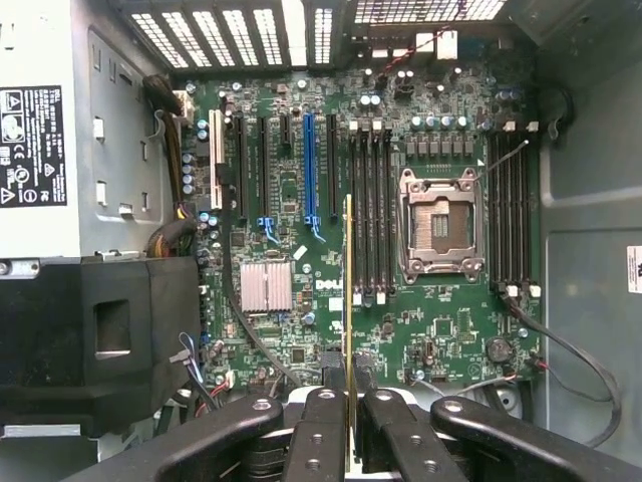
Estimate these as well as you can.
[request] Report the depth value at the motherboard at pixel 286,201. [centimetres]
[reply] 36.0 cm
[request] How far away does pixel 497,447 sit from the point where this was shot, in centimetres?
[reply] 8.9 cm
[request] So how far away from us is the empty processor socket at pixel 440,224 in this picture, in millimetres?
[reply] 358 mm
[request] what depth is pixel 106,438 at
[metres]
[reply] 0.234 m
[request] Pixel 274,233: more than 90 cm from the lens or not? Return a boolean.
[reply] False
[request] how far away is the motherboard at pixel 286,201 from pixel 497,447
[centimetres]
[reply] 29.4 cm
